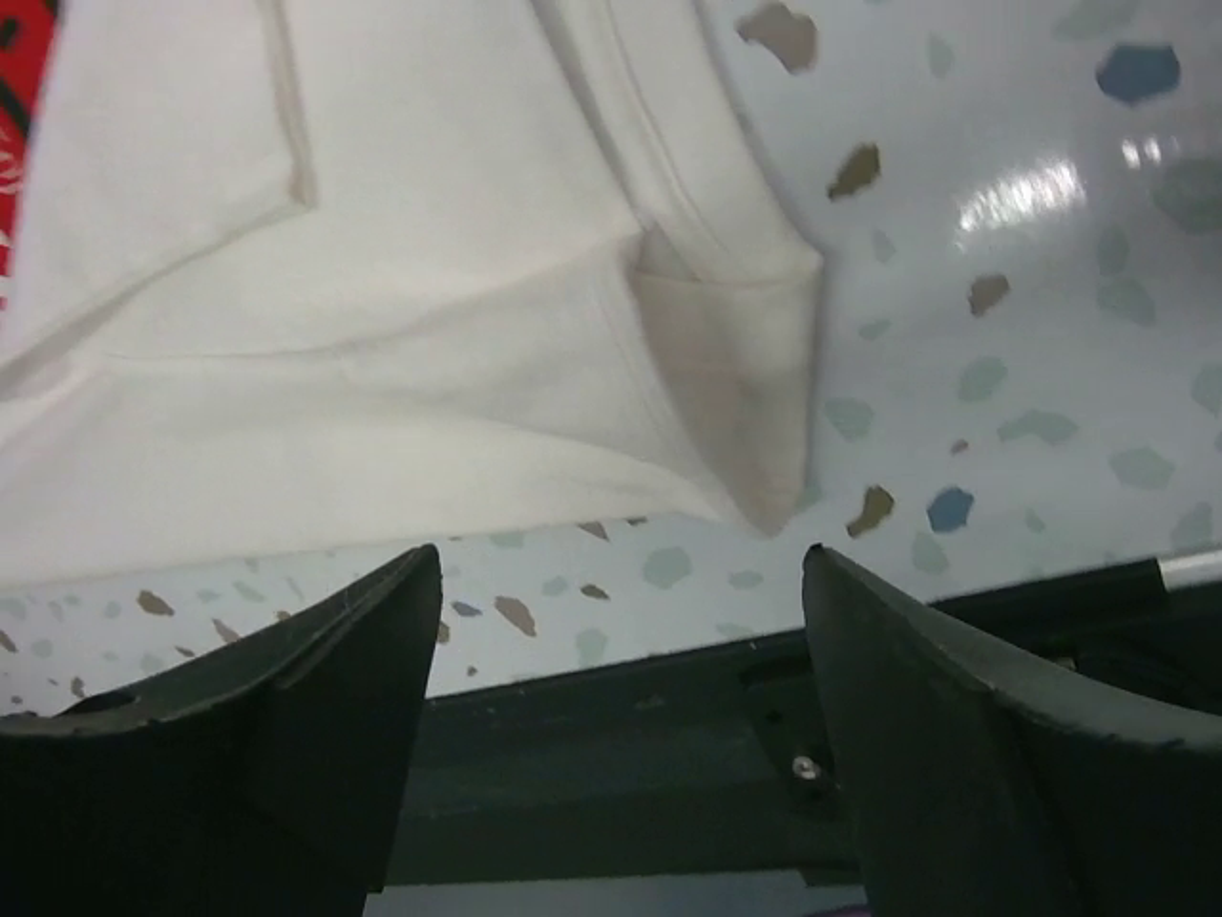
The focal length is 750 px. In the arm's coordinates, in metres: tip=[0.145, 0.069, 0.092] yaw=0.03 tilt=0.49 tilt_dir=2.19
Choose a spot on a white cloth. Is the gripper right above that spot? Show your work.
White cloth: pixel (363, 277)
Spot straight below the gripper: (704, 404)
Error right in the image ≈ -0.108 m
Error up in the image ≈ 0.032 m
Image right, in the arm's axes = (cos(yaw), sin(yaw)) = (cos(0.03), sin(0.03)) = (1.000, 0.030)
Image up, in the arm's axes = (-sin(yaw), cos(yaw)) = (-0.030, 1.000)
Move = error right * image right + error up * image up = -0.108 * (1.000, 0.030) + 0.032 * (-0.030, 1.000) = (-0.109, 0.029) m
New position = tip + move = (0.145, 0.069) + (-0.109, 0.029) = (0.036, 0.098) m
Length of the move = sqrt((-0.109)^2 + 0.029^2) = 0.113 m
Lined up (within 0.02 m)? 0.113 >= 0.02, so no
